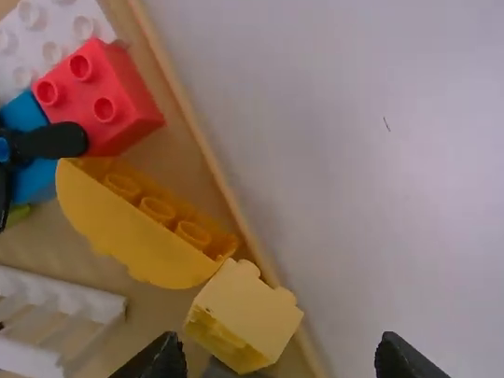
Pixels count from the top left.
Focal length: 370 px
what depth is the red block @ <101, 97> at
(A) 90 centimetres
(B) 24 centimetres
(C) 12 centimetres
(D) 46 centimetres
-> (C) 12 centimetres
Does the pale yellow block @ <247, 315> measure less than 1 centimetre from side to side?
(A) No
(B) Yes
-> (A) No
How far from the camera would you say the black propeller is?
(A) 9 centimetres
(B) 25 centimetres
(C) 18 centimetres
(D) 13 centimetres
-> (D) 13 centimetres
